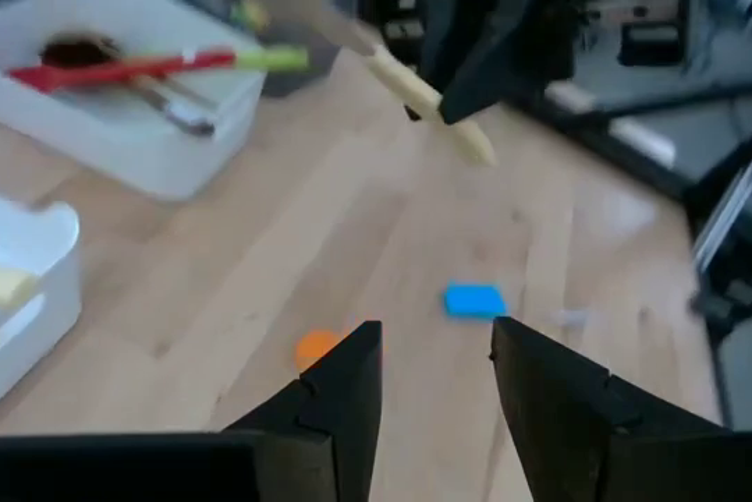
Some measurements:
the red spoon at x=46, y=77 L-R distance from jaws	left 0.28 m
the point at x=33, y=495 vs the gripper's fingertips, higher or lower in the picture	lower
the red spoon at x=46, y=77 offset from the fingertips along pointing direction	0.27 m
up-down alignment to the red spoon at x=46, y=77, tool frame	up 0.07 m
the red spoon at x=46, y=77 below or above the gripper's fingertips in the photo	above
